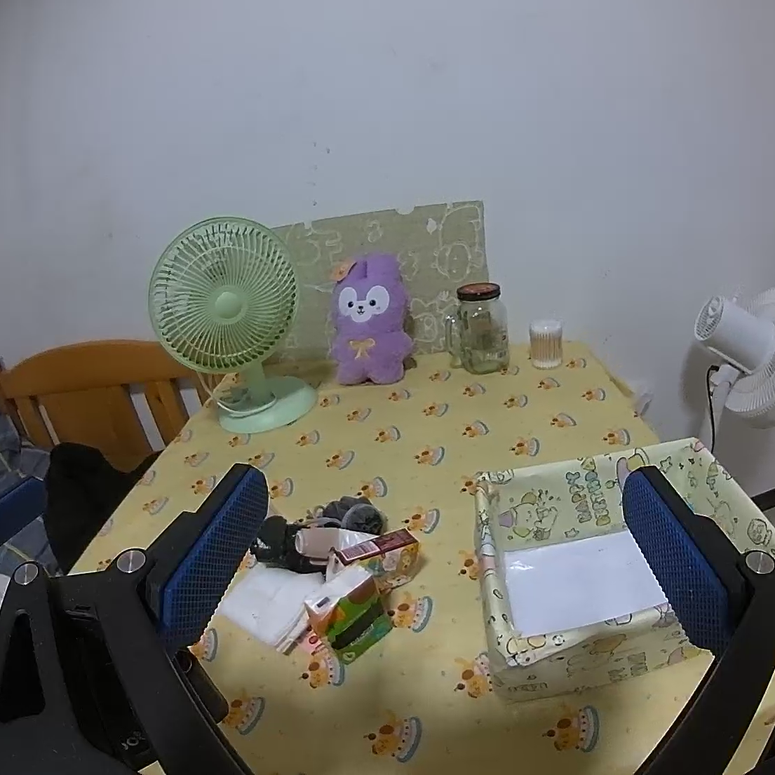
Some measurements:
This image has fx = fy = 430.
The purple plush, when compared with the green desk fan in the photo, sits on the right.
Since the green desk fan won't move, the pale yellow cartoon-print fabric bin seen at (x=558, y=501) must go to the left in the image to meet it.
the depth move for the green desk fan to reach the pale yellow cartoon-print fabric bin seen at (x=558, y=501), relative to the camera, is closer
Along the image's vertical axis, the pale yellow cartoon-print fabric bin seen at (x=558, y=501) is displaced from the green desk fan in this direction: down.
